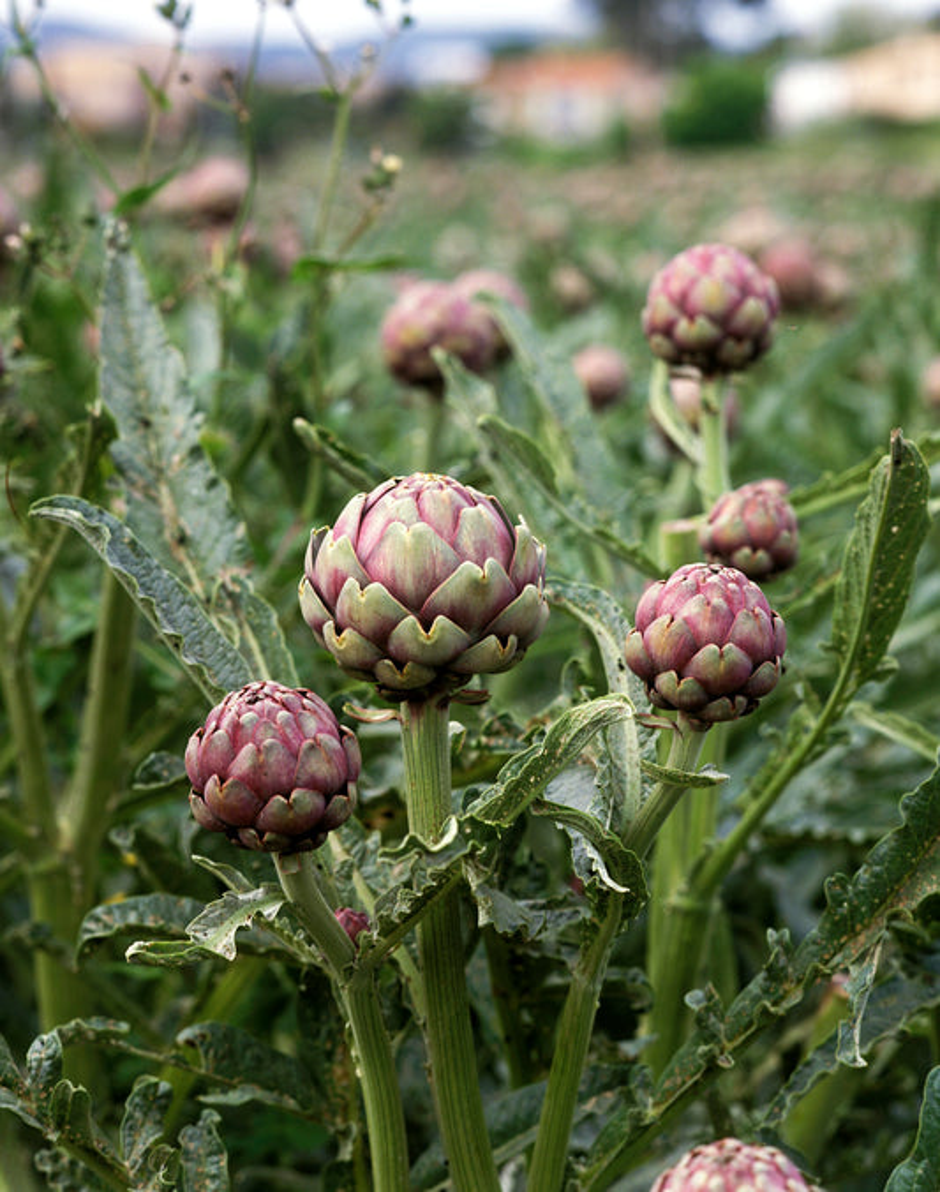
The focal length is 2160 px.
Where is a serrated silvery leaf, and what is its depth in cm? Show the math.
Pixel: (161, 432)
Edges: (111, 224), (207, 595)
Span in pixels = √((207 − 111)² + (595 − 224)²) = 383 px
Physical span ≈ 19.1 cm
Depth = focal length × physical span ÷ span in pixels = 2160 × 19.1 ÷ 383 = 107.7 cm
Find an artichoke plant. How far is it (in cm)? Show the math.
Pixel: (424, 586)
Edges: (300, 588), (542, 586)
Span in pixels = √((542 − 300)² + (588 − 586)²) = 242 px
Physical span ≈ 9.5 cm
Depth = focal length × physical span ÷ span in pixels = 2160 × 9.5 ÷ 242 = 84.8 cm
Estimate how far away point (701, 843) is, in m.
1.081
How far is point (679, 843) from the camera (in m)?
1.091
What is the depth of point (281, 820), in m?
0.840
